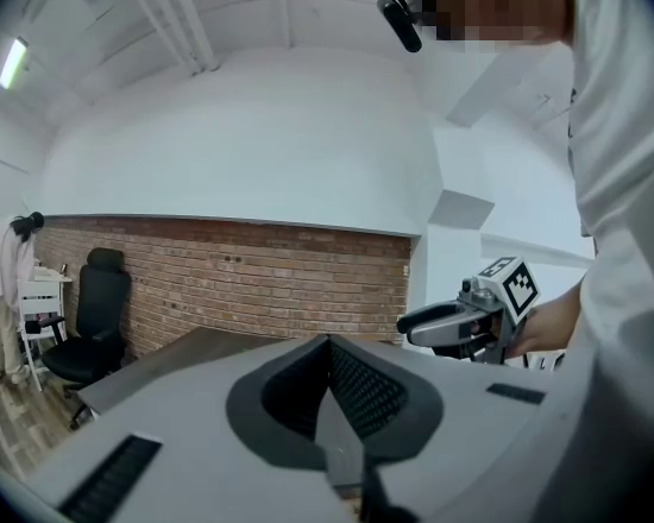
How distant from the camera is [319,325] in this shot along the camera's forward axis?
1.048 meters

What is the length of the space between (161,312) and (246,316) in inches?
26.50

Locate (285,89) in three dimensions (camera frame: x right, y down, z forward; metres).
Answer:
(-0.287, -1.202, 0.922)

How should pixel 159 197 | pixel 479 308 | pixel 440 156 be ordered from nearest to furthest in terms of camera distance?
1. pixel 479 308
2. pixel 440 156
3. pixel 159 197

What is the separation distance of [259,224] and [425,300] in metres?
1.018

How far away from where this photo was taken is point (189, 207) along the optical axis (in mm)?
865

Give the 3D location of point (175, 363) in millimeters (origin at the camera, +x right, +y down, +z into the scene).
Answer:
(-613, 431, 556)

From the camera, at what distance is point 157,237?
0.979m

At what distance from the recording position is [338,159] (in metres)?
0.932

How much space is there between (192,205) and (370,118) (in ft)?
4.105

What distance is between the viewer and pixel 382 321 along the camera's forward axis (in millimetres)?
1074

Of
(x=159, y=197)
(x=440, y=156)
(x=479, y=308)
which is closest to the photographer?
(x=479, y=308)

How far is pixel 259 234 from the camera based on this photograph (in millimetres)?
1032

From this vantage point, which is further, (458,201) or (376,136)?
(376,136)

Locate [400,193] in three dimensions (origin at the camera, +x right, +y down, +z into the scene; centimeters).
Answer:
(42.7, -39.2, 95.5)

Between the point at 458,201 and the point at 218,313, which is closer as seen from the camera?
the point at 458,201

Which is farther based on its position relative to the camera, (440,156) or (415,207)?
(415,207)

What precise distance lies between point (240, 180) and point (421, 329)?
1.061 metres

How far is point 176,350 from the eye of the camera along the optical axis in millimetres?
649

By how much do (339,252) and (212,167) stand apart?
93.6 centimetres

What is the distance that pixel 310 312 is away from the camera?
3.434 ft

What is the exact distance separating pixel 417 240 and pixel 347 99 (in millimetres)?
1071

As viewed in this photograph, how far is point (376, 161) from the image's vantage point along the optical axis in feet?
3.115
